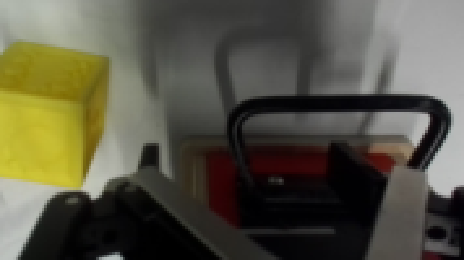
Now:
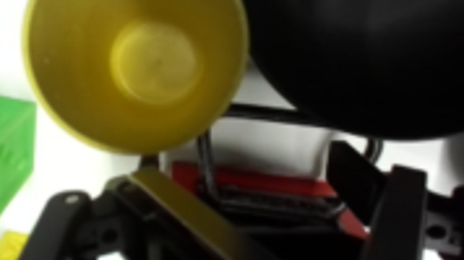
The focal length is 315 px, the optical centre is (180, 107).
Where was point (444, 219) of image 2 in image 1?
on the gripper
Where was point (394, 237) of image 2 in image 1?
on the gripper
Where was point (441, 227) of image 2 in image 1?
on the gripper
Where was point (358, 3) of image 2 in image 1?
out of view
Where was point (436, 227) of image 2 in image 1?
on the gripper
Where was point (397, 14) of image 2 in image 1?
out of view
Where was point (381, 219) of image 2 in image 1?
on the gripper
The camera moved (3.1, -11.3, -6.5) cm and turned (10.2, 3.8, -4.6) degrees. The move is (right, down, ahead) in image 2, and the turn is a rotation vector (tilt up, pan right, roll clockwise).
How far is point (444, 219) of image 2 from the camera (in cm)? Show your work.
Same point in image 1: it moves with the camera, so can't triangulate
Depth by eye ≈ 9.8 cm
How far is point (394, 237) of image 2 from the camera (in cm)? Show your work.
Same point in image 1: it moves with the camera, so can't triangulate
Depth by eye ≈ 7.5 cm
